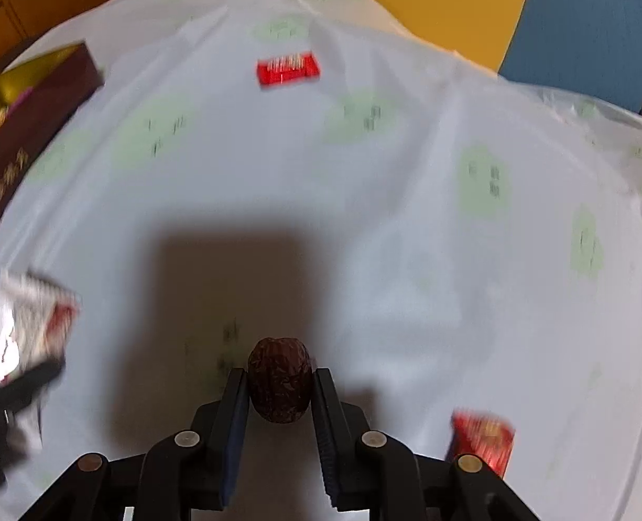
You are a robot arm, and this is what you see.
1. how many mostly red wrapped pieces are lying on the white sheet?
two
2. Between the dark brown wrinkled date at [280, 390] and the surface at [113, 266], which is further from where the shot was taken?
Out of the surface at [113, 266] and the dark brown wrinkled date at [280, 390], the one further from the camera is the surface at [113, 266].
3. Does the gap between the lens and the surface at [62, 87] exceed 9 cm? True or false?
true
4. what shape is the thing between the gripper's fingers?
oval
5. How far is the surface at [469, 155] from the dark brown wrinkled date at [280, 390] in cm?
A straight line from the surface at [469, 155] to the dark brown wrinkled date at [280, 390] would be 18.1 cm long.
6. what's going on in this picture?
a black two-fingered gripper is at a wrinkled brown date above a white plastic-covered surface with a few wrapped snacks around.
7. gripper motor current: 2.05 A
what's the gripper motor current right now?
2.05 A
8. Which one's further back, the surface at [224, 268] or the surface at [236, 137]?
Ranking the surface at [224, 268] and the surface at [236, 137] by depth, the farther comes out as the surface at [236, 137].
